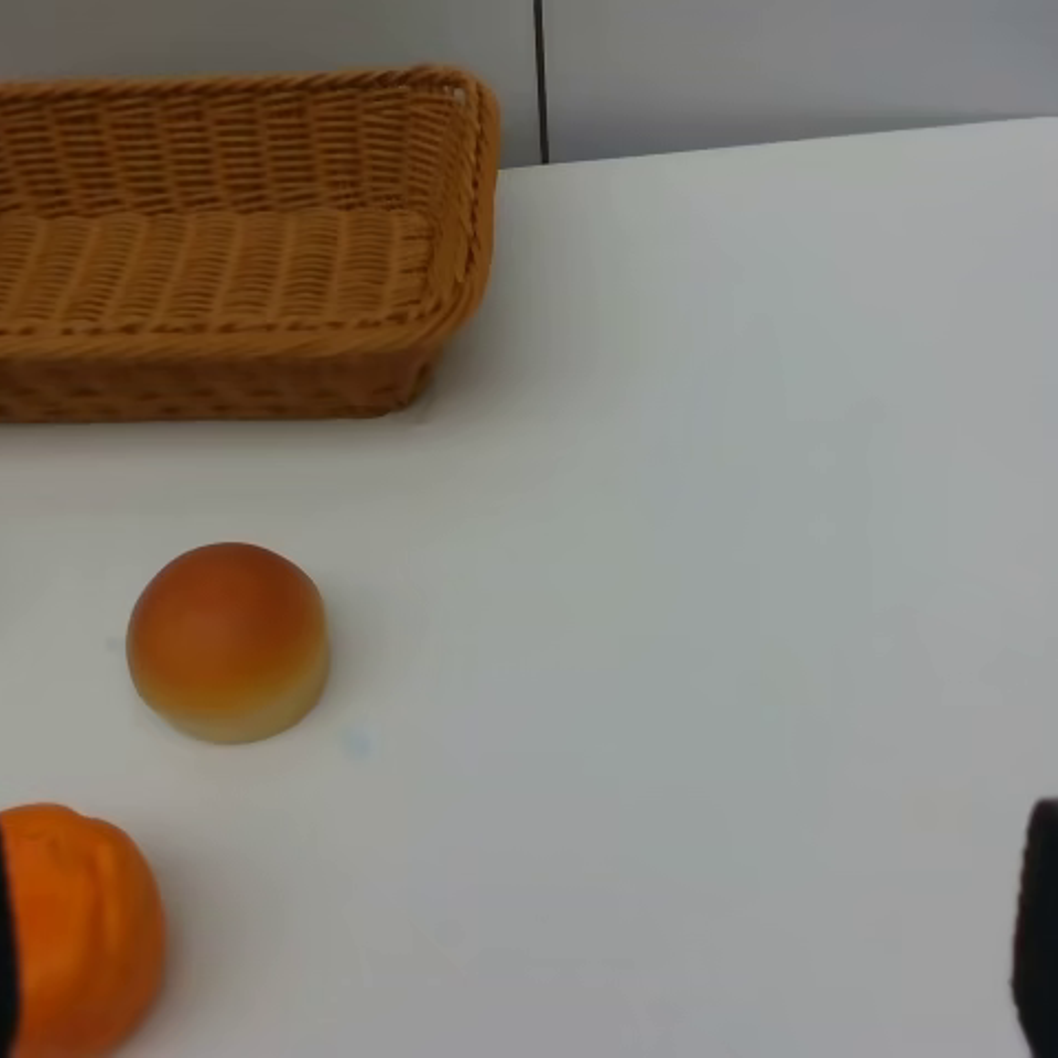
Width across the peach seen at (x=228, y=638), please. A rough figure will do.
roughly 0.06 metres
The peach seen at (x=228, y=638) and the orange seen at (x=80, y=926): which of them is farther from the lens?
the peach
